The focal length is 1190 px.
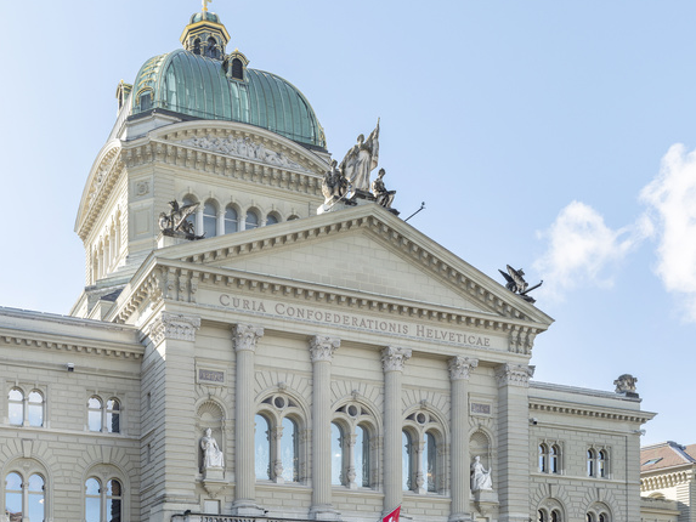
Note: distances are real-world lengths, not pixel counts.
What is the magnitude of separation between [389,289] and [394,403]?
18.8 ft

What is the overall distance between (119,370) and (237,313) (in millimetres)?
7281

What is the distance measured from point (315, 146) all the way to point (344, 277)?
60.3 ft

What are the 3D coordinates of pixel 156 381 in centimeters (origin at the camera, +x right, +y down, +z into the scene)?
(-893, 563, 5513)

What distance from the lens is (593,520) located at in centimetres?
7277

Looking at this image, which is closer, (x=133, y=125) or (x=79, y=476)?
(x=79, y=476)

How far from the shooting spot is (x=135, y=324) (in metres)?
59.0

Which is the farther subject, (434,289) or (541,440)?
(541,440)

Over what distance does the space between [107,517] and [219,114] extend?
1060 inches

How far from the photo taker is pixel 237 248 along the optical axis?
181 ft

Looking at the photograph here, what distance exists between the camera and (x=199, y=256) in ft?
178

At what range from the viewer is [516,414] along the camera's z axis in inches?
2436

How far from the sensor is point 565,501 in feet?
234

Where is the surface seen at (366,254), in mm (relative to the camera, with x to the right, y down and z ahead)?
(904, -306, 59161)

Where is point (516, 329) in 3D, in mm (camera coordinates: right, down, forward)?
(8904, 3635, 62668)

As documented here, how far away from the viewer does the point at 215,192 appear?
69167mm

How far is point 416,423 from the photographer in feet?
197

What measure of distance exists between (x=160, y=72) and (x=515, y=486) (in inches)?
1280

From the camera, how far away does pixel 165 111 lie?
233 feet

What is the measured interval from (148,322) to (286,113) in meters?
22.2

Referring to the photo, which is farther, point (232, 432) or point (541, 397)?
point (541, 397)
